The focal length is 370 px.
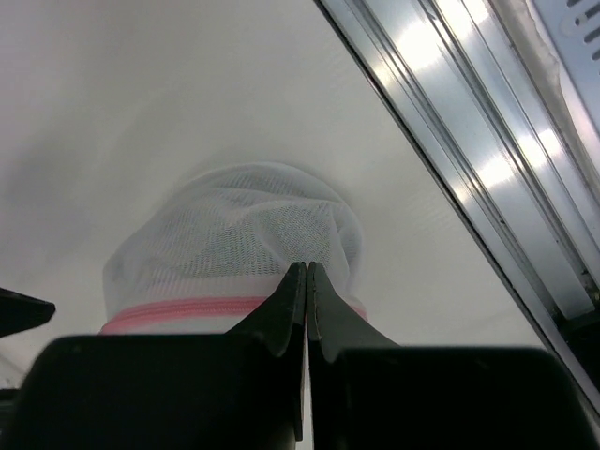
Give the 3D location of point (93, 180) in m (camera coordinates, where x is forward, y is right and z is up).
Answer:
(0.291, -0.170, 0.036)

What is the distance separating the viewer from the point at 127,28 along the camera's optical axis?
0.773 ft

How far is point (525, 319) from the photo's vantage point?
0.29 meters

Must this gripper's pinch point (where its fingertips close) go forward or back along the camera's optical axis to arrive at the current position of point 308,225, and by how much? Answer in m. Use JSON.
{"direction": "forward", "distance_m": 0.112}

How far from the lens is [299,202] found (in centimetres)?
26.2

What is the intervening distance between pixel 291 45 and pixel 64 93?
0.557 ft

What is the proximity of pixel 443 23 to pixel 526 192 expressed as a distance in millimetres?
123

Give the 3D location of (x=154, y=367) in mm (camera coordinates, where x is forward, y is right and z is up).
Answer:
(33, -14, -13)

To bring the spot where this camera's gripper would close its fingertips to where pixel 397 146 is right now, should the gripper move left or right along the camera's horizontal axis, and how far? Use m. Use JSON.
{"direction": "right", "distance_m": 0.061}

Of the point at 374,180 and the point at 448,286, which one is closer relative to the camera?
the point at 374,180

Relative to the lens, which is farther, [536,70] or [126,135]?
[126,135]

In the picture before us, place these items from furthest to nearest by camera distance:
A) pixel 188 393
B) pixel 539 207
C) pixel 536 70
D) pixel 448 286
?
pixel 448 286 → pixel 539 207 → pixel 536 70 → pixel 188 393

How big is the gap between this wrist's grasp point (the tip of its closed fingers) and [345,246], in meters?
0.13

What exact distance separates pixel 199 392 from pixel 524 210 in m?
0.28

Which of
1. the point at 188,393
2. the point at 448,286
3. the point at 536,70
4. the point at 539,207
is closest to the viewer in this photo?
the point at 188,393

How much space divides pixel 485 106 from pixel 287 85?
0.411ft

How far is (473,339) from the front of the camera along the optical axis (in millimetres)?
311

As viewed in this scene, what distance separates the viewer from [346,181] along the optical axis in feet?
0.86

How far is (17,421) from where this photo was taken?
1.20 inches

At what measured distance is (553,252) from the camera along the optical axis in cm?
26.3

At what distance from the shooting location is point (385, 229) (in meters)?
0.28

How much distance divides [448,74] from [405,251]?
12.7 cm

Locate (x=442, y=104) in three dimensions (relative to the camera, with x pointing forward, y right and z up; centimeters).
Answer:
(23.0, 8.7, 7.6)

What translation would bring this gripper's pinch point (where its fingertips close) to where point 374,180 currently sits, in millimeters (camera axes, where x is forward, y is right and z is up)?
(110, 48, 51)

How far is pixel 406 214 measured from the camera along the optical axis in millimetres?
267

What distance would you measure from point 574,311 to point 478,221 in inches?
4.51
